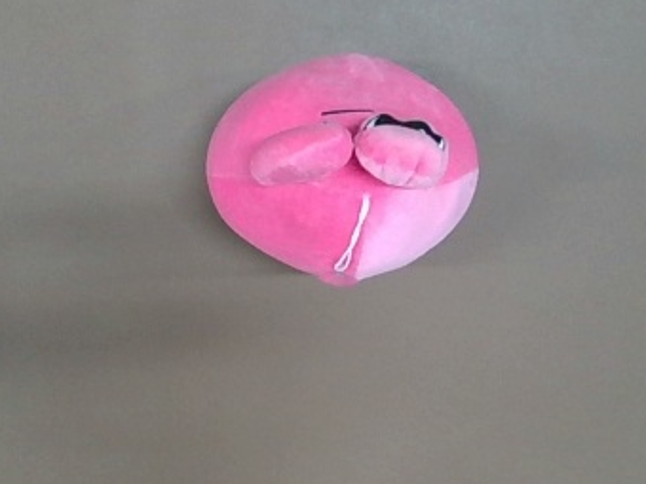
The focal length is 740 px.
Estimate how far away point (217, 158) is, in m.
0.506
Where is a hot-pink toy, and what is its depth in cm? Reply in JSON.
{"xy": [344, 158], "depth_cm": 41.9}
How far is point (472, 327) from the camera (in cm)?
61.7
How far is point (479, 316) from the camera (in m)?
0.615
